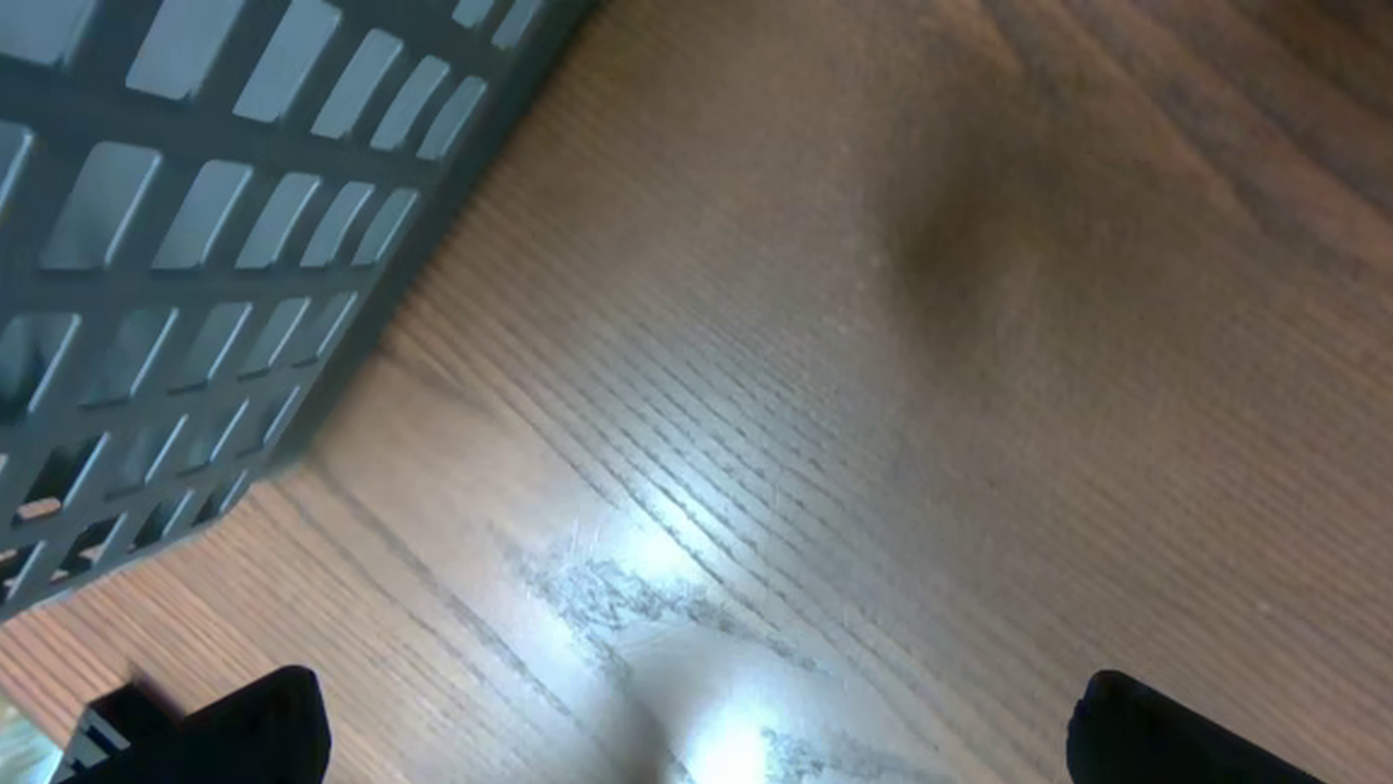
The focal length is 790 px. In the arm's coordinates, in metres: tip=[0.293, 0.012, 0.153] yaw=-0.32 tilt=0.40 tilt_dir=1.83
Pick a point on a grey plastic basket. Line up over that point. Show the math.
Grey plastic basket: pixel (199, 160)
Spot straight below the gripper: (806, 478)
Offset right in the picture ≈ -0.103 m
Offset up in the picture ≈ 0.078 m
Picture right, in the arm's axes = (cos(yaw), sin(yaw)) = (cos(-0.32), sin(-0.32)) = (0.949, -0.315)
Picture up, in the arm's axes = (-sin(yaw), cos(yaw)) = (0.315, 0.949)
Move = offset right · picture right + offset up · picture up = -0.103 · (0.949, -0.315) + 0.078 · (0.315, 0.949) = (-0.073, 0.106) m
Goal = tip + move = (0.293, 0.012) + (-0.073, 0.106) = (0.220, 0.118) m
Length of the move = √((-0.073)² + 0.106²) = 0.129 m
Already lined up (within 0.02 m)? 0.129 ≥ 0.02, so no
